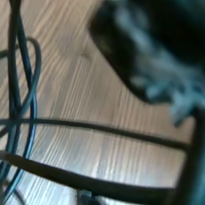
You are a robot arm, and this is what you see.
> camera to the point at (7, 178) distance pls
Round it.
30 cm
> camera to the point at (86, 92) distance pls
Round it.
40 cm
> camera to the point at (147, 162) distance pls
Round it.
43 cm
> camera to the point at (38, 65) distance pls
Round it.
36 cm
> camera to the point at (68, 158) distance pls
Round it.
36 cm
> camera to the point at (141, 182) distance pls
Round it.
42 cm
